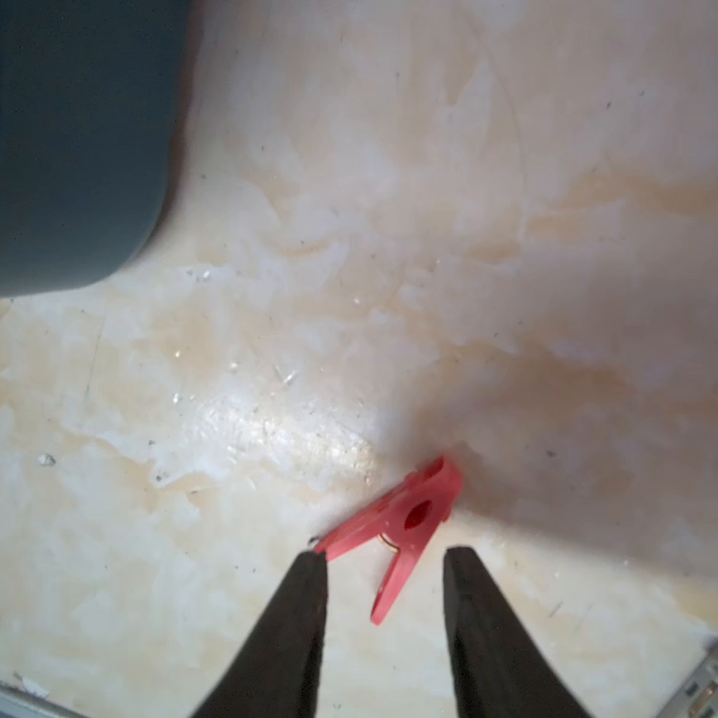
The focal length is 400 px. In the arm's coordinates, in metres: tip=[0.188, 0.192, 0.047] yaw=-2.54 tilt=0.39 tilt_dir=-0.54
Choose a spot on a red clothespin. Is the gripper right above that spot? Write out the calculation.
Red clothespin: at (406, 514)
Where the gripper would land: (410, 518)
Gap right in the image ~ -0.002 m
Gap up in the image ~ 0.001 m
Image right, in the arm's axes = (cos(yaw), sin(yaw)) = (cos(-2.54), sin(-2.54)) = (-0.824, -0.566)
Image up, in the arm's axes = (-sin(yaw), cos(yaw)) = (0.566, -0.824)
Move = gap right * image right + gap up * image up = -0.002 * (-0.824, -0.566) + 0.001 * (0.566, -0.824) = (0.002, 0.000) m
New position = tip + move = (0.188, 0.192) + (0.002, 0.000) = (0.190, 0.192) m
Length of the move = sqrt(0.002**2 + 0.000**2) = 0.002 m
Lined up (within 0.02 m)? 0.002 < 0.02, so yes
